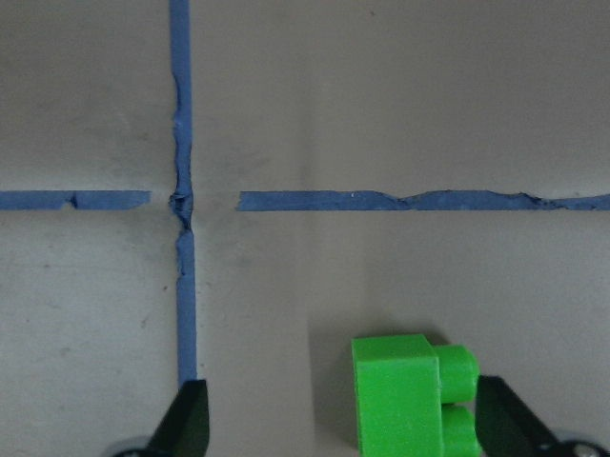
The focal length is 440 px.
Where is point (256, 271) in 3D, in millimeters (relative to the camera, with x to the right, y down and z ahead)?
(-25, 21, 217)

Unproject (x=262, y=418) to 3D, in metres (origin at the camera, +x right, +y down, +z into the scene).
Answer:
(-0.022, 0.096, 0.224)

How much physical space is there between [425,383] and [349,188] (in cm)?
9.6

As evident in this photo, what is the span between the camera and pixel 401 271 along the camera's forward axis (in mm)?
222

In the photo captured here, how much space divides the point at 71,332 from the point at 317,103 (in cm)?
16.8

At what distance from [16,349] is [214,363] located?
102mm

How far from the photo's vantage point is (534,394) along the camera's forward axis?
22.8 cm

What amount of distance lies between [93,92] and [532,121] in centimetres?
21.4

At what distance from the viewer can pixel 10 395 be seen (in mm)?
227

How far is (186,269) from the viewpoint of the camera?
22.0 cm

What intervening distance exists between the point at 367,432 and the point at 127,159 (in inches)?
6.67

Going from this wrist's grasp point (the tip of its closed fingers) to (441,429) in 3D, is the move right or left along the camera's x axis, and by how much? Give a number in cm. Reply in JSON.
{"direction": "right", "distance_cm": 4.8}

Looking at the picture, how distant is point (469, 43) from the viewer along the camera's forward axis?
0.21 meters

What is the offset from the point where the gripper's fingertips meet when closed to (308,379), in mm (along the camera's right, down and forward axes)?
(-11, 18, 61)

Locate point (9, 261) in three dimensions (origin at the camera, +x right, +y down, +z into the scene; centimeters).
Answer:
(-14.9, 1.6, 22.0)

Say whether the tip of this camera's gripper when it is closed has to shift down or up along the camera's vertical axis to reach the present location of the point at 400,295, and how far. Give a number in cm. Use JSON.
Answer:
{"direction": "up", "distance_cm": 2.4}

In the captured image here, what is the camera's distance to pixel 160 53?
21.0cm

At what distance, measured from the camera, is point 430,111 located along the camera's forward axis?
0.713ft

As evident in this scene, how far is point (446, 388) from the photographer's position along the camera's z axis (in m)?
0.20

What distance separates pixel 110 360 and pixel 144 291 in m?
0.04

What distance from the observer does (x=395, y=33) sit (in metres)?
0.21

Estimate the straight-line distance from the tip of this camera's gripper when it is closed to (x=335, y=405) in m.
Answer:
0.07
